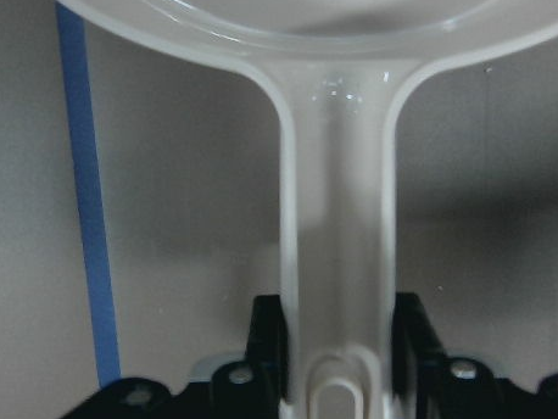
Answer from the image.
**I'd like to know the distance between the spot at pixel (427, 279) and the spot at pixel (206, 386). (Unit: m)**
0.142 metres

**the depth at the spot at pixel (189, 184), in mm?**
227 millimetres

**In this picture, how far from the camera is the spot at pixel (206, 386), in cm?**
11.2 centimetres

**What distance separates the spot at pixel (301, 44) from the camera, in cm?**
20.0 centimetres

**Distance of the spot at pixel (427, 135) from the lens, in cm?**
22.2 centimetres

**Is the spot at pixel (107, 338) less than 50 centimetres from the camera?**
yes

